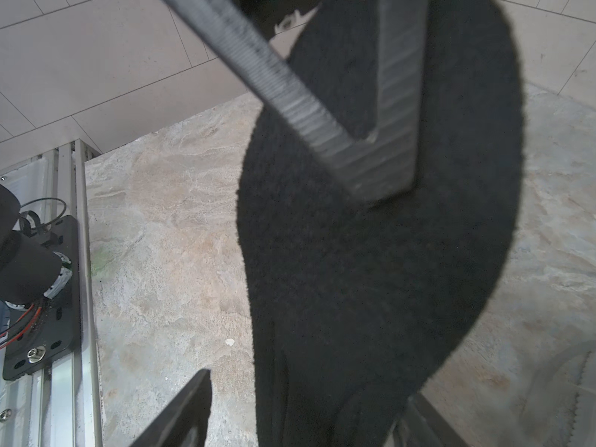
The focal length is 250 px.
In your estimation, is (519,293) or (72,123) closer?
(519,293)

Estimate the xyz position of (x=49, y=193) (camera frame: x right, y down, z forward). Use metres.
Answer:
(-0.426, -0.047, 0.431)

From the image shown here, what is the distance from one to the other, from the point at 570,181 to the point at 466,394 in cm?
28.9

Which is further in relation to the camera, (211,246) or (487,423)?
(211,246)

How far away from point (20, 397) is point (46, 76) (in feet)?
1.581

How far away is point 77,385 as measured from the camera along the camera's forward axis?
0.245 m

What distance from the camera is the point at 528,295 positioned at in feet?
0.800

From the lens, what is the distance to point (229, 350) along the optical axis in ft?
0.810

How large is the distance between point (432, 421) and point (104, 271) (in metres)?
0.388

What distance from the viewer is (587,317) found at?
0.226 m

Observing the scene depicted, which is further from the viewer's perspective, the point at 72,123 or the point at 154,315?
the point at 72,123

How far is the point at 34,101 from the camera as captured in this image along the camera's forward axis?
0.462 m

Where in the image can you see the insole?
[376, 290]

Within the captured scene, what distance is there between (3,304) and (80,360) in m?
0.151

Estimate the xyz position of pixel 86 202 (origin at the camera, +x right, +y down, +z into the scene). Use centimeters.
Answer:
(-34.4, -3.1, 41.0)

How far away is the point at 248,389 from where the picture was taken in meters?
0.224

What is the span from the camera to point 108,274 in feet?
1.050

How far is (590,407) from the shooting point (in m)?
0.190
